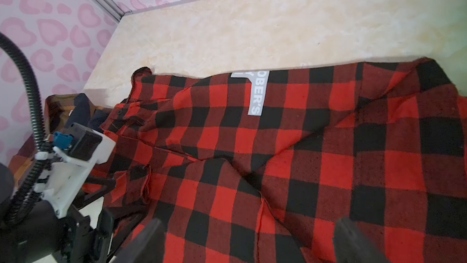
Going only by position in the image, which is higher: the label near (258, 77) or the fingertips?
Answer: The label near (258, 77).
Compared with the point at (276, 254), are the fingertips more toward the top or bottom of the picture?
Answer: Top.
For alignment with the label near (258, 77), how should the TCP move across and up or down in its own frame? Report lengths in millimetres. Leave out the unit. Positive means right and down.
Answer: 25, 50
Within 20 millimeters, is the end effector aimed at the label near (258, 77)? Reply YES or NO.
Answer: NO.
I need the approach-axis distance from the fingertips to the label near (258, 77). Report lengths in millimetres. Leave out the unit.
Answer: 301
